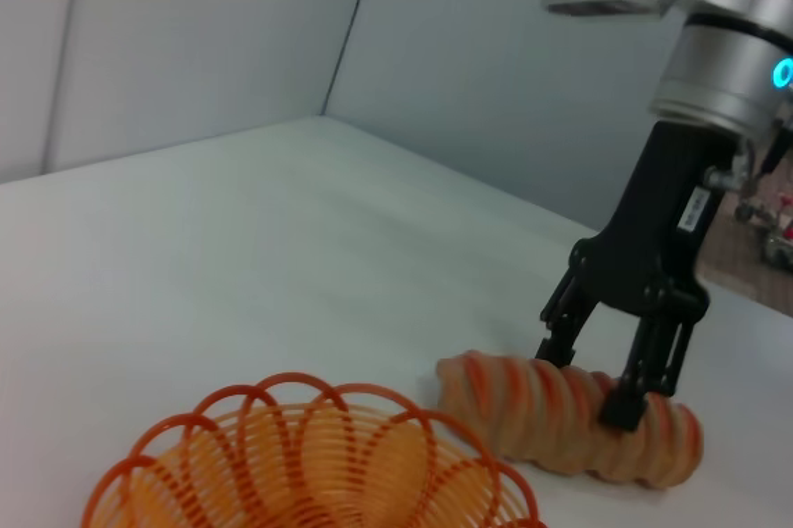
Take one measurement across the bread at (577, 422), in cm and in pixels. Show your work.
Real size ≈ 13.0 cm
Opposite edges: (440, 394), (703, 449)
Size in the image = √((703 − 440)² + (449 − 394)²) = 269 px
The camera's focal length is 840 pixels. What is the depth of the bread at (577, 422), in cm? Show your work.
Depth = focal length × real size / size in the image = 840 × 13.0 / 269 = 40.6 cm
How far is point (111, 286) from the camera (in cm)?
44.4
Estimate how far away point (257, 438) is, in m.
0.312
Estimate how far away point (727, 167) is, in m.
0.370
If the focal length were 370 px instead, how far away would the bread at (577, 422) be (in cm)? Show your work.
Depth = focal length × real size / size in the image = 370 × 13.0 / 269 = 17.9 cm
